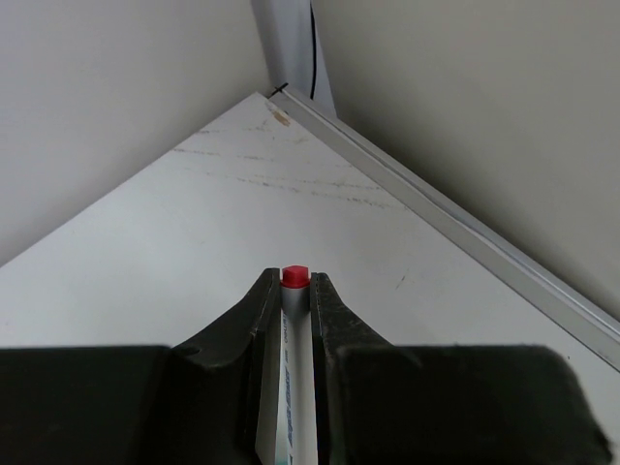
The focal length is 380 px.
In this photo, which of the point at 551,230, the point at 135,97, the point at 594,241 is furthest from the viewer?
the point at 135,97

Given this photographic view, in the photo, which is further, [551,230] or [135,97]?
[135,97]

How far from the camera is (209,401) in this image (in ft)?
0.167

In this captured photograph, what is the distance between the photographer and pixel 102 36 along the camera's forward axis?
33.3 cm

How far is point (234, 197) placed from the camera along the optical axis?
413 mm

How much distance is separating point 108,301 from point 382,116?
1.198 ft

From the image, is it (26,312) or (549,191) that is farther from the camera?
(26,312)

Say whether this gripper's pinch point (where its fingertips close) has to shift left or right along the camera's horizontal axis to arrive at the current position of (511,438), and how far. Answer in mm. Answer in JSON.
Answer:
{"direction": "right", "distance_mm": 22}

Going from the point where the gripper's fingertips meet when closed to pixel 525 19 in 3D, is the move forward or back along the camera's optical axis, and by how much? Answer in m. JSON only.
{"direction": "forward", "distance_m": 0.088}

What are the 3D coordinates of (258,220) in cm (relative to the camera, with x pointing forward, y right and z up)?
(39.8, -5.7, 1.8)

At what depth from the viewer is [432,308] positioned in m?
0.345

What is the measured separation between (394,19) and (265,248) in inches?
9.57

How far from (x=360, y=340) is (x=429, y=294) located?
0.290 meters

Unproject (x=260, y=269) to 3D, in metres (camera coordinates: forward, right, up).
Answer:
(0.372, -0.052, -0.031)

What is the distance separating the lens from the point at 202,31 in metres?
0.396

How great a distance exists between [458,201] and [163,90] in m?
0.351

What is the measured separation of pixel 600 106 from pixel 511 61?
0.214 feet

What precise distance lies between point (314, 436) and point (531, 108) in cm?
26.9

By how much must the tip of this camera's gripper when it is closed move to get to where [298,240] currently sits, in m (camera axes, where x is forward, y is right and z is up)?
(0.235, -0.008, 0.013)

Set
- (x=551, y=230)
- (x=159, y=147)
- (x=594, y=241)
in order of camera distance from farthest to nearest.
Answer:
(x=159, y=147), (x=551, y=230), (x=594, y=241)

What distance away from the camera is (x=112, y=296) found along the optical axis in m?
0.366

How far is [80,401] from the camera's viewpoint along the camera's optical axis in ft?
0.103

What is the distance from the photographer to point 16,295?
0.371m

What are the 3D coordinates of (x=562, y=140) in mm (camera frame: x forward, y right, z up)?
(274, 182, 71)

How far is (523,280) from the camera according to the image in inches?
14.21

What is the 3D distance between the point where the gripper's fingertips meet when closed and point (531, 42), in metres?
0.227

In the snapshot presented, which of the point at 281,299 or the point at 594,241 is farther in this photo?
the point at 594,241
